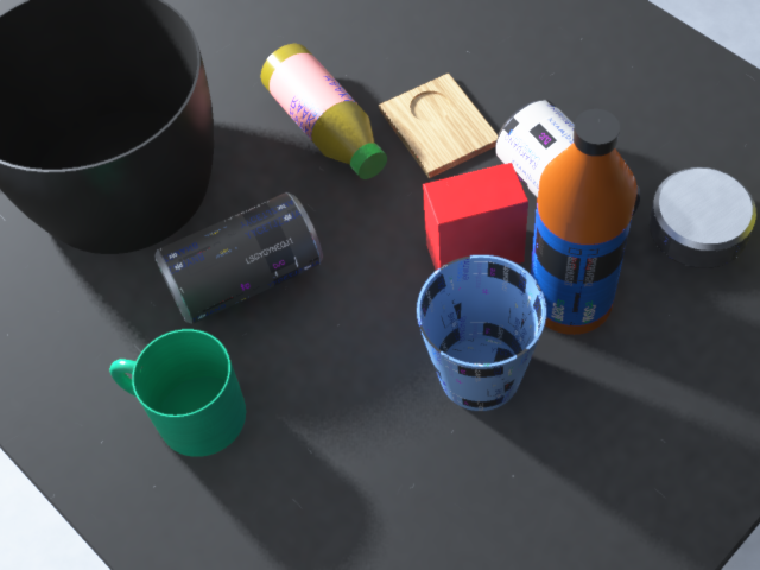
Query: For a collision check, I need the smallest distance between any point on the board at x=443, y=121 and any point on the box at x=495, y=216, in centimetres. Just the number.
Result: 7
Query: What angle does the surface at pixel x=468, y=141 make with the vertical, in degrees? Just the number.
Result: 90
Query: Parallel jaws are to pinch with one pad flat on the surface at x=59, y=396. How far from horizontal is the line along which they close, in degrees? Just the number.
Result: 90
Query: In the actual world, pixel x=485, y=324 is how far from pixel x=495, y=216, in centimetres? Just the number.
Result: 9
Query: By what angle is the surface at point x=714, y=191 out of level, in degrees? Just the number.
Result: 0
